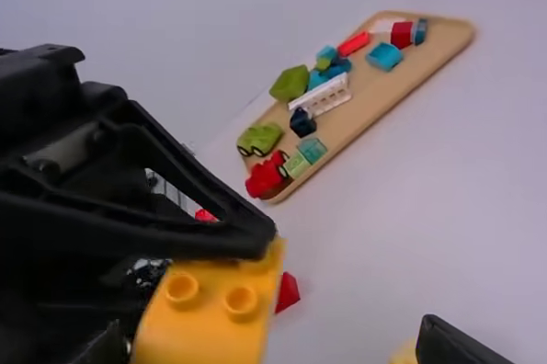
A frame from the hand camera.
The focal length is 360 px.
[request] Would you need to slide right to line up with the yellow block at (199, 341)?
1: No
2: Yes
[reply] 1
